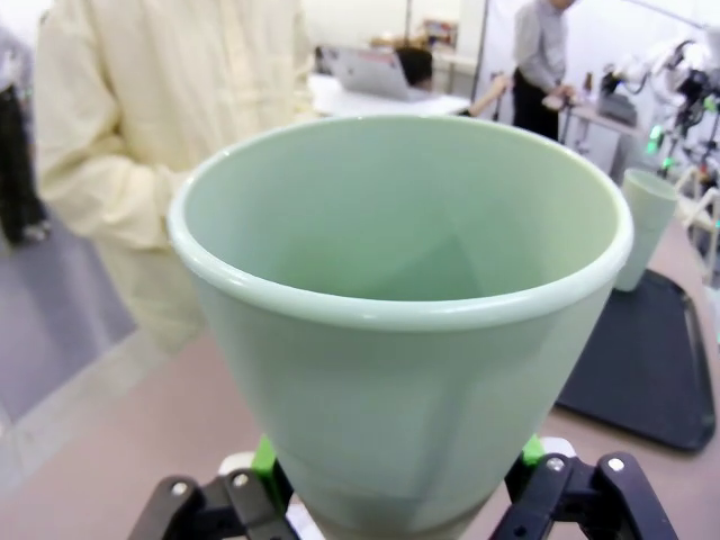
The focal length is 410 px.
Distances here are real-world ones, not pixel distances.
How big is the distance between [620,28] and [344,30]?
3351 millimetres

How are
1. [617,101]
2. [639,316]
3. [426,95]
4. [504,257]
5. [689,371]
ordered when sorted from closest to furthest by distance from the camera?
[504,257] < [689,371] < [639,316] < [426,95] < [617,101]

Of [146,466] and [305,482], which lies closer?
[305,482]

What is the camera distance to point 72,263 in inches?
67.71

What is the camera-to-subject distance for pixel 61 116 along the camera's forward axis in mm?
352

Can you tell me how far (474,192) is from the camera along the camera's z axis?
110mm

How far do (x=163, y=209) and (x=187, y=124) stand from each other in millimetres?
116

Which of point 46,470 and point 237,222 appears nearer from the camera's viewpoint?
point 237,222

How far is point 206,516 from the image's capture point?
0.086m

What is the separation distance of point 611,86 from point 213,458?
8.333 feet

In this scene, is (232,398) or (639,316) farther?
(639,316)

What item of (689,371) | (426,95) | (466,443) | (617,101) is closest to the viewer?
(466,443)

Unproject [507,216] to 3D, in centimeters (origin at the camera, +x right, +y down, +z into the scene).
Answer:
(3.9, -2.1, 10.6)

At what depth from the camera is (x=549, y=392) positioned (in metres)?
0.068

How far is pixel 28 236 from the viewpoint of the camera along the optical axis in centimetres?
175.5

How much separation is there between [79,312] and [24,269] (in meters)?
0.640

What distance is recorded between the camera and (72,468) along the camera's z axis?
260mm

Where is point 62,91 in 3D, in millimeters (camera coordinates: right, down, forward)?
(-356, -234, 339)

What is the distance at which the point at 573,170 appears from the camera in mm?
83

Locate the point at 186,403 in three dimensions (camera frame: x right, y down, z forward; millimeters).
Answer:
(-163, 101, 335)

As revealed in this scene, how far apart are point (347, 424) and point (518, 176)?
76 millimetres

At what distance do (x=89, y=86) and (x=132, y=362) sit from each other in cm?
124.2

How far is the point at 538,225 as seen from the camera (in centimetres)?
9.8
